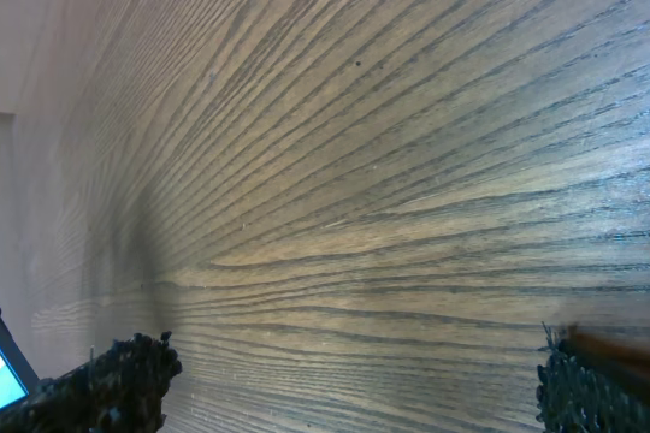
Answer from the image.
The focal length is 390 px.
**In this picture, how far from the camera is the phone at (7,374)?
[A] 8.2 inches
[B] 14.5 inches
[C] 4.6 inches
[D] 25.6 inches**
A

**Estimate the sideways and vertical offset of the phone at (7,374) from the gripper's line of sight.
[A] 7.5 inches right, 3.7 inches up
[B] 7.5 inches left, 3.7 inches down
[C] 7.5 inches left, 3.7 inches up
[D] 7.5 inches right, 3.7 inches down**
B

